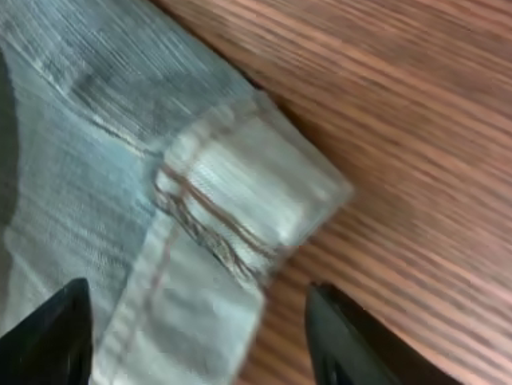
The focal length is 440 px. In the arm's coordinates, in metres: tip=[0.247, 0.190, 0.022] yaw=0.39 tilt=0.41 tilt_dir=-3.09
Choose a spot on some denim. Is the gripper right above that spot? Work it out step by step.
Denim: at (6, 97)
Going straight down, the gripper lands at: (233, 262)
Gap right in the image ≈ -0.083 m
Gap up in the image ≈ 0.034 m
Image right, in the arm's axes = (cos(yaw), sin(yaw)) = (cos(0.39), sin(0.39)) = (0.925, 0.380)
Image up, in the arm's axes = (-sin(yaw), cos(yaw)) = (-0.380, 0.925)
Move = gap right * image right + gap up * image up = -0.083 * (0.925, 0.380) + 0.034 * (-0.380, 0.925) = (-0.090, 0.000) m
New position = tip + move = (0.247, 0.190) + (-0.090, 0.000) = (0.157, 0.190) m
Distance to move = sqrt((-0.090)^2 + 0.000^2) = 0.090 m
Lined up (within 0.02 m)? 0.090 >= 0.02, so no
